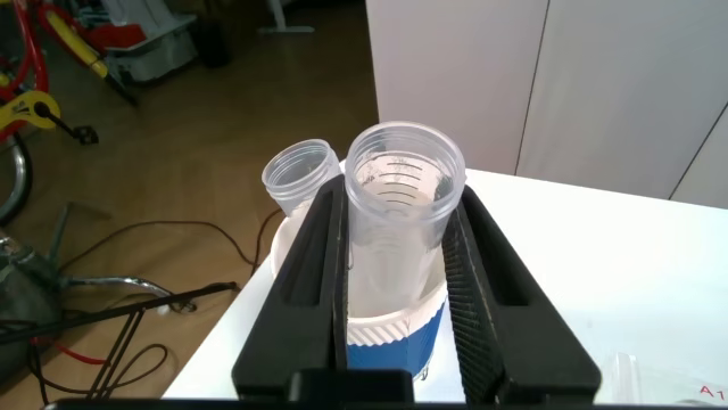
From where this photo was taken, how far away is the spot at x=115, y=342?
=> Around 1.143 m.
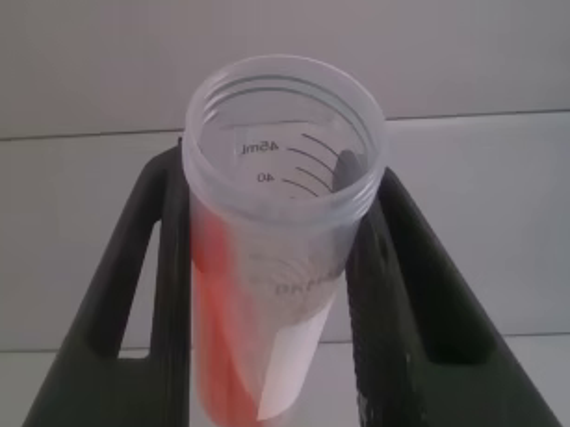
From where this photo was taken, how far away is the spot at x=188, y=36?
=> Around 1.087 m.
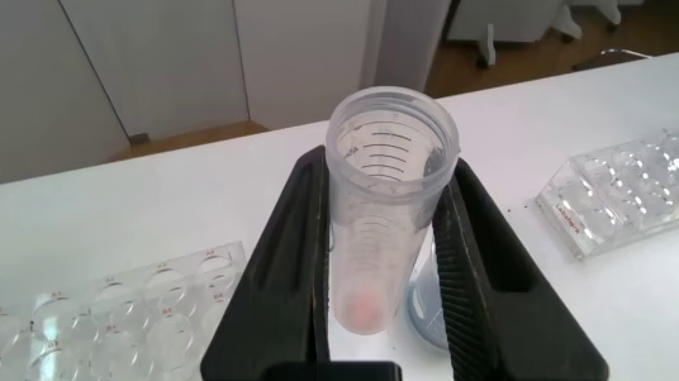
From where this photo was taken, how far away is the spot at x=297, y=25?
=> Around 1.017 m.
